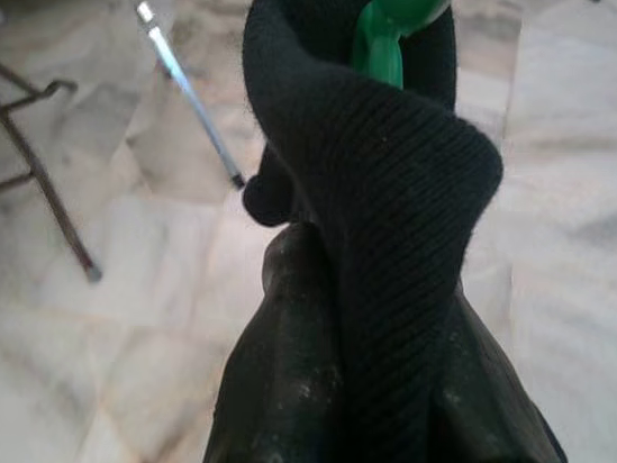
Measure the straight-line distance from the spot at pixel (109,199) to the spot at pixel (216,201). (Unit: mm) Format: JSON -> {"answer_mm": 235}
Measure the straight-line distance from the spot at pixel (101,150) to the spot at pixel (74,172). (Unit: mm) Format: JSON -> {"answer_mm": 78}
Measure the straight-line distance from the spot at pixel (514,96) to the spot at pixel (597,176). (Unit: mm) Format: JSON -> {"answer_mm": 257}
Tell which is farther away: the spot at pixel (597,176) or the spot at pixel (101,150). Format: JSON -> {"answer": "spot at pixel (101,150)"}
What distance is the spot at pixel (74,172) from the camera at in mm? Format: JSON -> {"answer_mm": 1014}
